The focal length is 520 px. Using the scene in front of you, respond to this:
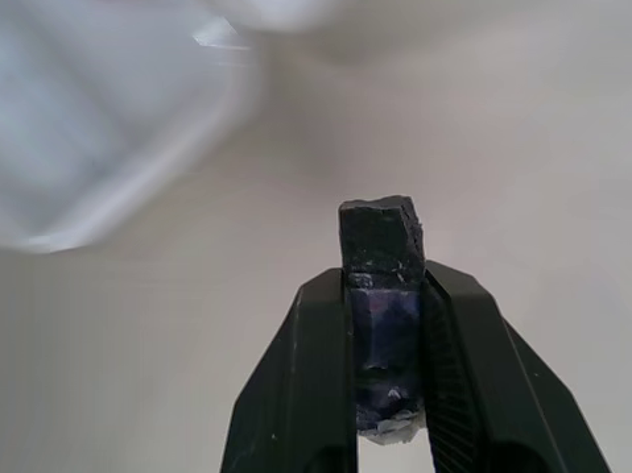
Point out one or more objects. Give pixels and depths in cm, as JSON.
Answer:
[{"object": "small dark block", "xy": [381, 250], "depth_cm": 8.6}]

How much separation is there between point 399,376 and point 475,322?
0.018 metres

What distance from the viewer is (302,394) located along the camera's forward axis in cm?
6.3

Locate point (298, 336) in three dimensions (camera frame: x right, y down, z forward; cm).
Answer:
(-0.2, 1.4, 7.1)

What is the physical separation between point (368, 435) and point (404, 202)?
0.041 metres

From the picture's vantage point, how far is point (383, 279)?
83 millimetres

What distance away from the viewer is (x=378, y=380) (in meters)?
0.083

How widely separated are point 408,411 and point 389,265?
24 millimetres

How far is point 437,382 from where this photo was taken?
7.4 centimetres

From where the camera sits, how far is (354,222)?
0.088m

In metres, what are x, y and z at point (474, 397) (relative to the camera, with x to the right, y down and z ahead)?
(0.019, 0.019, 0.061)

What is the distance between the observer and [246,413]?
6.4cm

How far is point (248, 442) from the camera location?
6.1 cm

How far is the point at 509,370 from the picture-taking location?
64 millimetres

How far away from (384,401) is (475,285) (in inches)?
0.94
